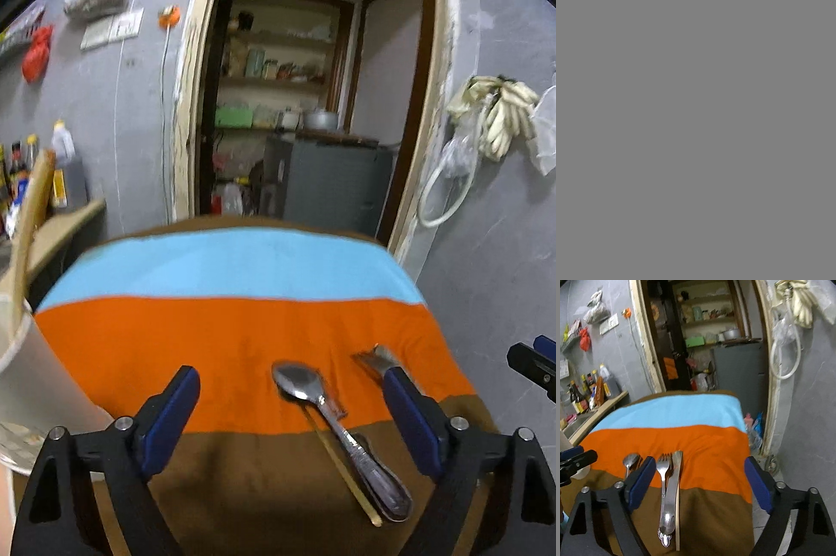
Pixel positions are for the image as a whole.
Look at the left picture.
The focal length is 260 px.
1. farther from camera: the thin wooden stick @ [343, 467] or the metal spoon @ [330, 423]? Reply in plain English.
When the thin wooden stick @ [343, 467] and the metal spoon @ [330, 423] are compared by camera distance, the farther is the metal spoon.
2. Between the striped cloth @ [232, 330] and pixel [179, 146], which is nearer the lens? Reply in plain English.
When pixel [179, 146] and the striped cloth @ [232, 330] are compared by distance to the camera, the closer is the striped cloth @ [232, 330].
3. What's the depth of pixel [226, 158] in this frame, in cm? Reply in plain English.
Pixel [226, 158] lies at roughly 170.1 cm from the camera.
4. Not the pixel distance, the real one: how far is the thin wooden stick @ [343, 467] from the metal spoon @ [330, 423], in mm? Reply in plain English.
Taking depth into account, the thin wooden stick @ [343, 467] and the metal spoon @ [330, 423] are 36 mm apart.
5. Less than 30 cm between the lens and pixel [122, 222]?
No
